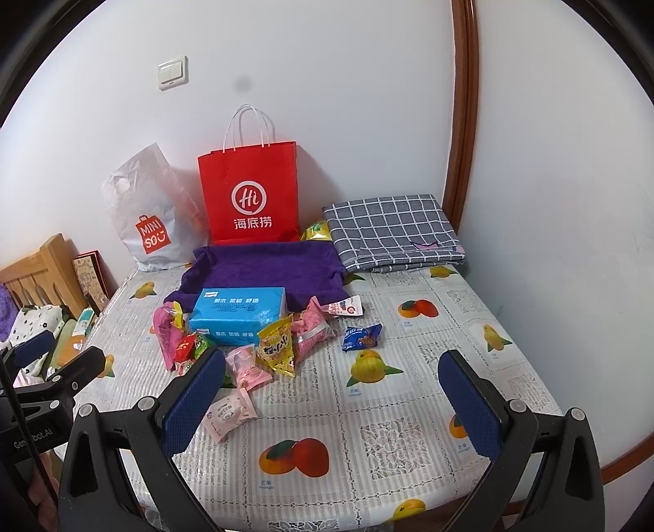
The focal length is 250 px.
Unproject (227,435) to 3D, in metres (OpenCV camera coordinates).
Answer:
(-0.134, 0.201, 0.258)

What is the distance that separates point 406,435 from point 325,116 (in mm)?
684

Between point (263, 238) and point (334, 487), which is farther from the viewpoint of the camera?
point (263, 238)

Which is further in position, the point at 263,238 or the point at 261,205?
the point at 263,238

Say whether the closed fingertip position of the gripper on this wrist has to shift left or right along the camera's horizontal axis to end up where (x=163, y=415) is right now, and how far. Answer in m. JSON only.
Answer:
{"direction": "left", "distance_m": 0.055}

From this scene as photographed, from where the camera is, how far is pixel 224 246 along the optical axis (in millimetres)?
599

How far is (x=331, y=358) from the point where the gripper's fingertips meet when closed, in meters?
0.26

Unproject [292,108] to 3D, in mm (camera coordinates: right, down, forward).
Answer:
(-99, -428, 526)

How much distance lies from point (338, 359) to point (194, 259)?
1.529 feet

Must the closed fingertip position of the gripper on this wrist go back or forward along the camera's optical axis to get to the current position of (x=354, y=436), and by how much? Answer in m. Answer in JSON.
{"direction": "forward", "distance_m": 0.139}

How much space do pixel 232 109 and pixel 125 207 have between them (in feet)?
1.18

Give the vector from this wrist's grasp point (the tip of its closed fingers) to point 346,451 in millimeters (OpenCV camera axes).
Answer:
(16, 172, 123)

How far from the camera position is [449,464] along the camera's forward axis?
223mm

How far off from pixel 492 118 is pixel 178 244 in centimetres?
87.9

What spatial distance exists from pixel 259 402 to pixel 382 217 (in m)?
0.54

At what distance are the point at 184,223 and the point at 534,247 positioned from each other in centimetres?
83.2

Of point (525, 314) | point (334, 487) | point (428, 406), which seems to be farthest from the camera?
point (525, 314)

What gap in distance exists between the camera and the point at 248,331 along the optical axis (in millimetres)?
371

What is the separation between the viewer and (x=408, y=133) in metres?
0.60

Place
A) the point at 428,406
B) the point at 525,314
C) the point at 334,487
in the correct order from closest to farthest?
the point at 334,487 → the point at 428,406 → the point at 525,314

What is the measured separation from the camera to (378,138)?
23.65 inches

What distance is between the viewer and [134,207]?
1.476 feet

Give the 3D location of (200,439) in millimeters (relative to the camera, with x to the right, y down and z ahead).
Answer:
(-172, 210, 247)

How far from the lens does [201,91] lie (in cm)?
44.7

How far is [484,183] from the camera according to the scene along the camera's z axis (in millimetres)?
572

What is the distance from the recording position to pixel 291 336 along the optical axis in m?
0.36

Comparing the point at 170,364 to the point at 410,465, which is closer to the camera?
the point at 410,465
